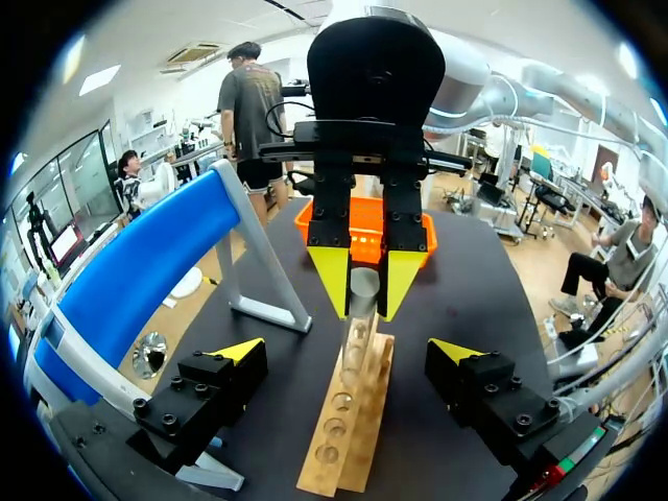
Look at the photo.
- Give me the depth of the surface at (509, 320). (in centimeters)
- About 34.2 cm.
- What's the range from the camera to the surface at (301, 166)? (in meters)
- Roughly 3.539 m.
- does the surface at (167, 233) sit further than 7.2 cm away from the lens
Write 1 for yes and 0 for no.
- 1
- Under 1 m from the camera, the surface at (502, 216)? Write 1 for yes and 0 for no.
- 0
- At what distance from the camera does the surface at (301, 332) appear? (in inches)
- Maybe 13.8 in.
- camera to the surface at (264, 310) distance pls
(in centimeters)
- I'd say 36.8 cm.
